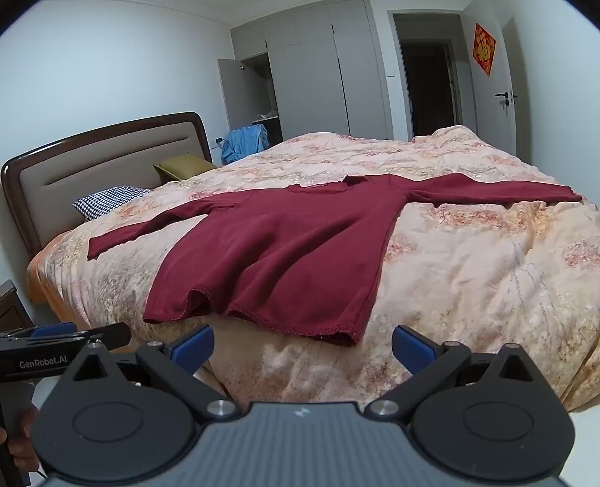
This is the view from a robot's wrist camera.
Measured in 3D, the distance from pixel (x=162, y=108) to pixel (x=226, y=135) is 96cm.
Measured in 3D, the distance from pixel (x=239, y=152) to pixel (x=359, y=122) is 138cm.
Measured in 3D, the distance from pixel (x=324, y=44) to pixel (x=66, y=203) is 298cm.
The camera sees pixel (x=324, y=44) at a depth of 245cm.
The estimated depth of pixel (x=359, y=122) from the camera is 280cm.
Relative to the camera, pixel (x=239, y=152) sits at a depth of 285cm.
